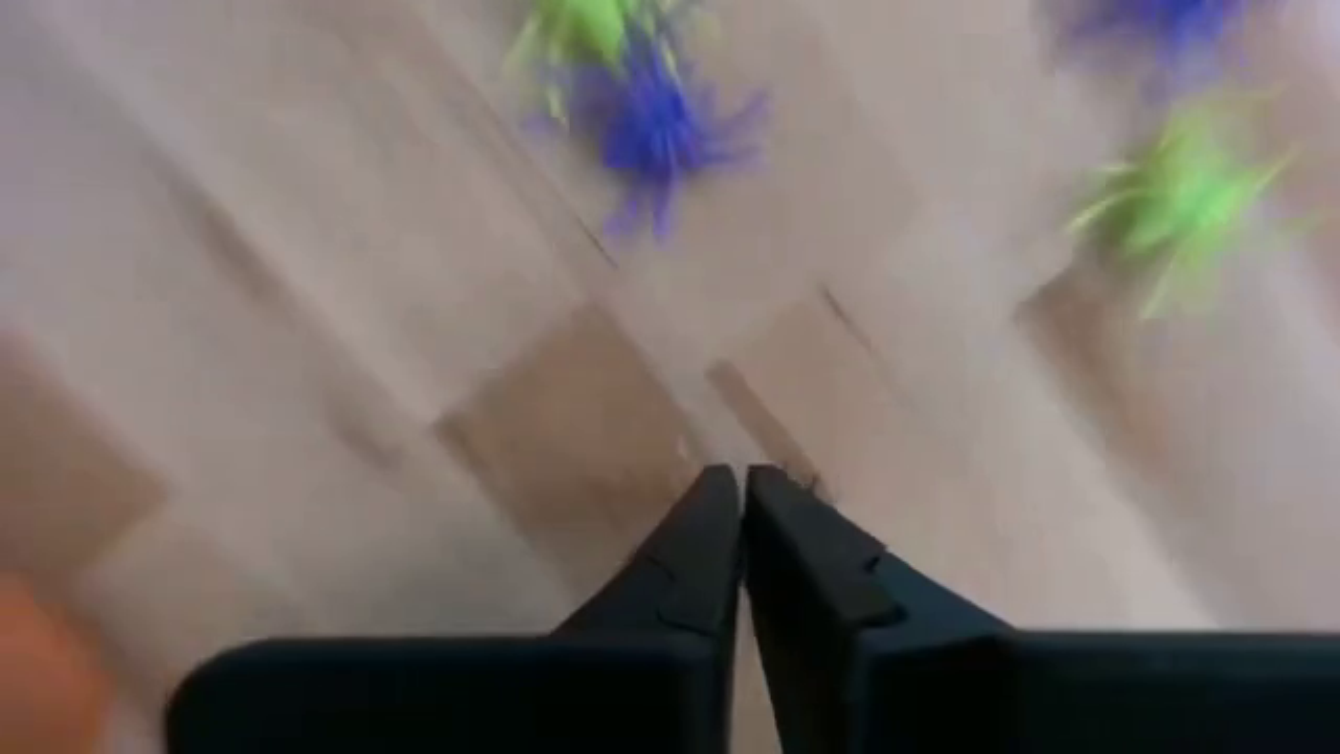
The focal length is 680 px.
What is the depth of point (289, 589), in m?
0.129
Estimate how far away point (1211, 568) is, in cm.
12.8
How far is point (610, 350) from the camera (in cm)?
11.8
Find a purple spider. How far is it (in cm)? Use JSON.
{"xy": [639, 105], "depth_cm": 10.8}
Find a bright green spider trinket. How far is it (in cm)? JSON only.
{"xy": [1175, 202], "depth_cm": 11.2}
